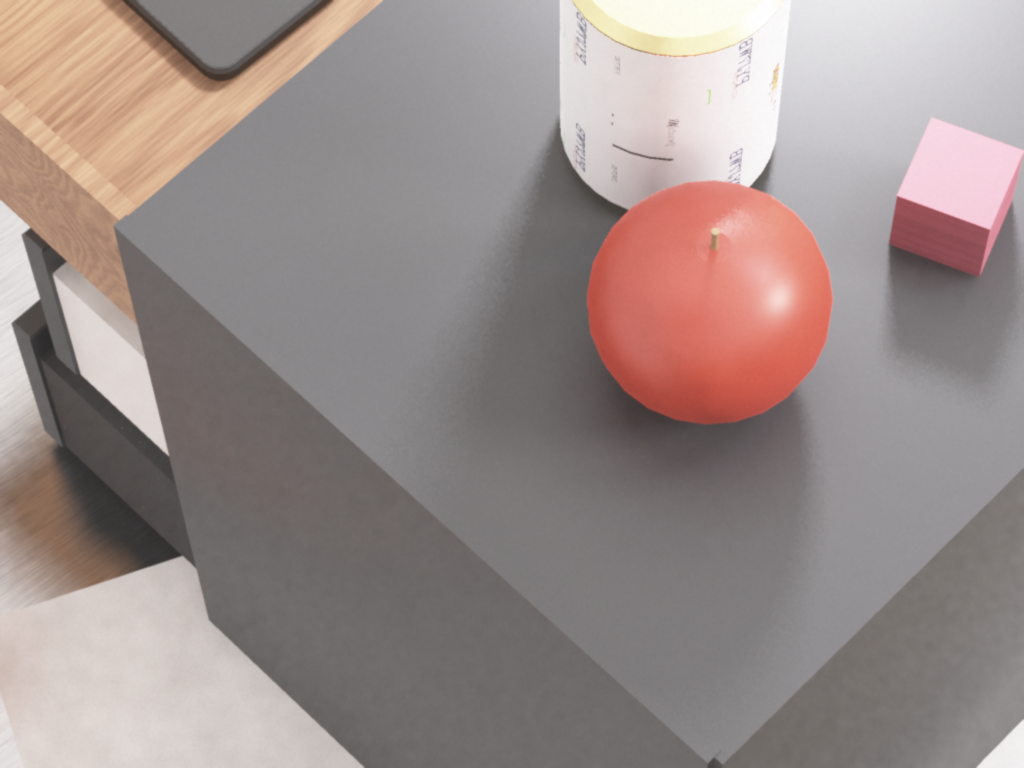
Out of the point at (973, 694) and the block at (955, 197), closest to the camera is the block at (955, 197).
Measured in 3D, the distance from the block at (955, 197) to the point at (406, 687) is 30.5 cm.
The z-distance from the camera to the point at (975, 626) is 121.7 cm.
